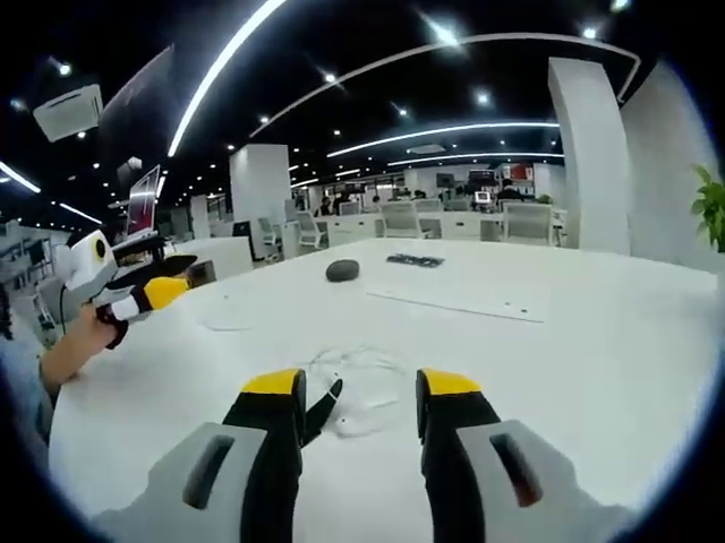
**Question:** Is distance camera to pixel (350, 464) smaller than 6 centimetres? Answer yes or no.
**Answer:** No.

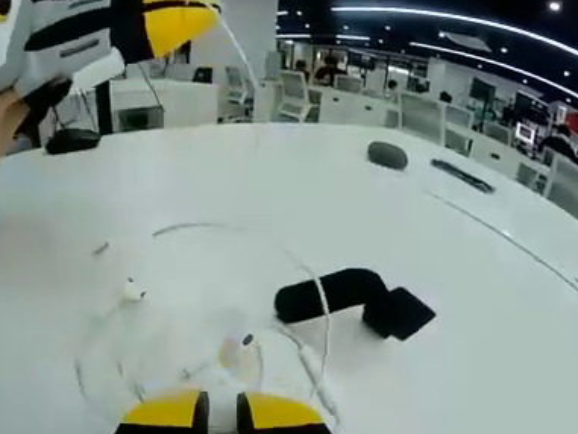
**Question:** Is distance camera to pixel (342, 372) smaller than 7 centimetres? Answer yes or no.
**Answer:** No.

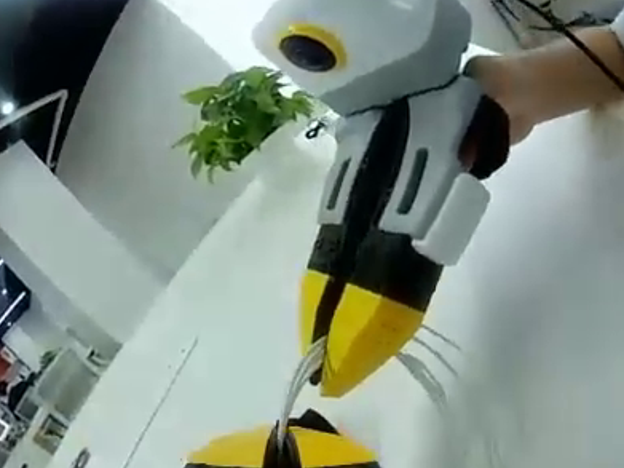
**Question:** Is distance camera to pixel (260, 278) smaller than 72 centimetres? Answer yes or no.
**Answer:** Yes.

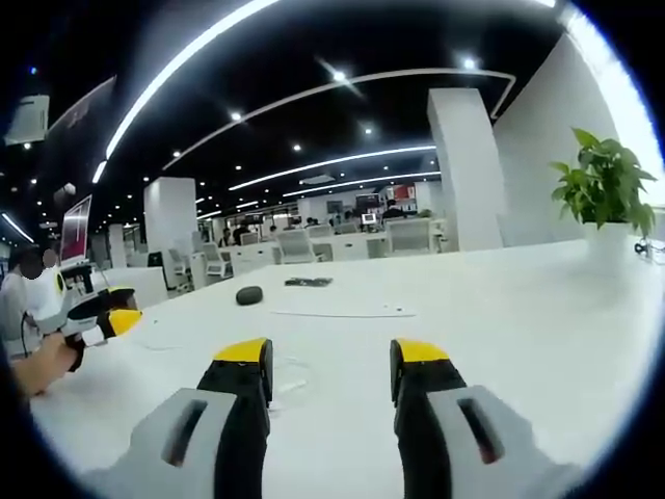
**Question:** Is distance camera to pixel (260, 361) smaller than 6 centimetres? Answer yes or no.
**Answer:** No.

